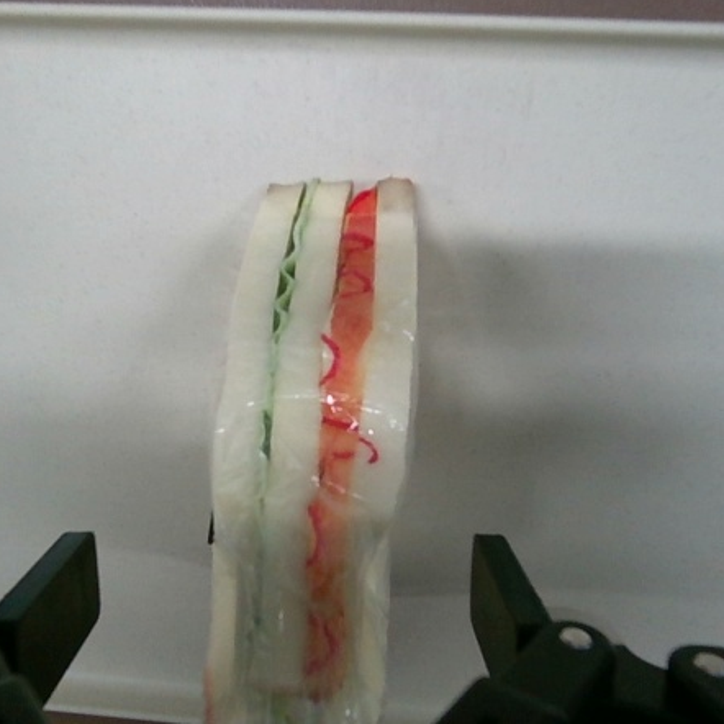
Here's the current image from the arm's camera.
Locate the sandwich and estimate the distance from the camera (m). (318, 462), 0.138 m
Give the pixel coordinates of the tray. (628, 266)
